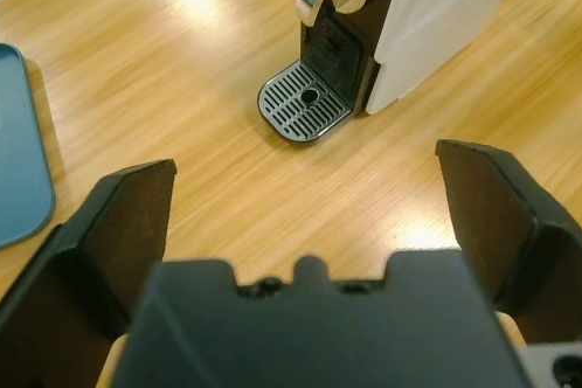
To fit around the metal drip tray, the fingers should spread 8.4 centimetres.
